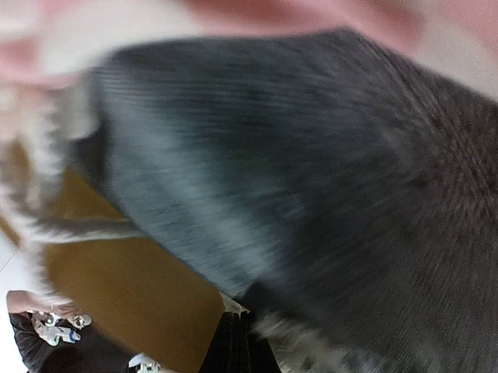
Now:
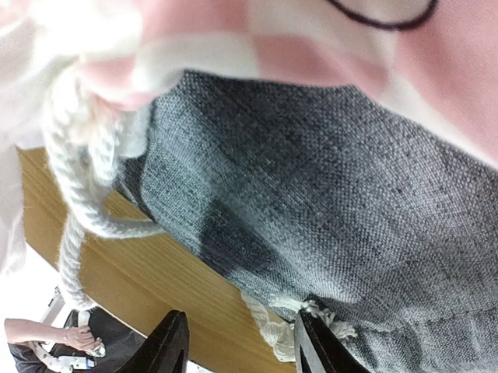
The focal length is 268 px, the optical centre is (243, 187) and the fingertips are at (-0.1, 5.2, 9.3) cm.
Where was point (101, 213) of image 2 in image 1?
[45, 220]
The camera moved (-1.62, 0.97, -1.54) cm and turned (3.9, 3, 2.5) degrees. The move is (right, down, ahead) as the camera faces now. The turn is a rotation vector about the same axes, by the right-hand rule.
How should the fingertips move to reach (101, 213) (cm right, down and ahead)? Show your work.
Same point in image 1: (45, 220)
Lens distortion: too large to triangulate
Depth ≈ 7.5 cm
Right of the camera ≈ -4.4 cm
Down from the camera ≈ 0.8 cm
Offset = (right, down, depth) - fingertips = (-4.4, 0.8, 7.5) - (-0.1, 5.2, 9.3) = (-4.3, -4.4, -1.8) cm
Between the fingers? no
